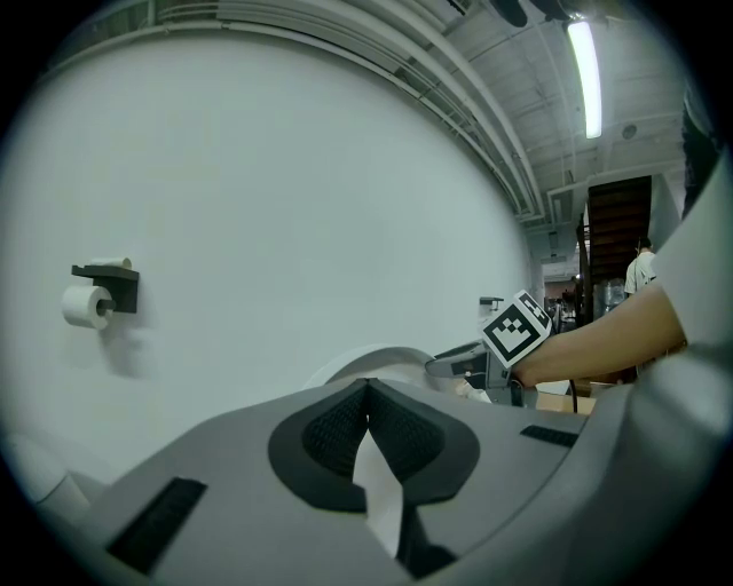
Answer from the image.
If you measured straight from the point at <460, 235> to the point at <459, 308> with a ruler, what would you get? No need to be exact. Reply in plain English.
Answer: The actual distance between the point at <460, 235> and the point at <459, 308> is close to 0.45m.
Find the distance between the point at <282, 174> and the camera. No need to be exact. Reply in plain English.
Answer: The point at <282, 174> lies at roughly 0.42m from the camera.
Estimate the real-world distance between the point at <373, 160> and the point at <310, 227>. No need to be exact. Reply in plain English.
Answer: The point at <373, 160> and the point at <310, 227> are 0.43m apart.
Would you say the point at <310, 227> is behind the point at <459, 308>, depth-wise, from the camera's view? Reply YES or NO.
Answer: NO.
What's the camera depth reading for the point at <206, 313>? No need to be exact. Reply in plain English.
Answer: The depth of the point at <206, 313> is 0.32m.
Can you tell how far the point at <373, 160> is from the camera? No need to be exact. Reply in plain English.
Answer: In camera coordinates, the point at <373, 160> has a depth of 0.61m.
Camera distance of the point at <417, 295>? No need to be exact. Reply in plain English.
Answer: The z-distance from the camera to the point at <417, 295> is 0.69m.
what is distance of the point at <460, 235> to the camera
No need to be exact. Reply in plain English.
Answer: The distance between the camera and the point at <460, 235> comes out to 0.94m.
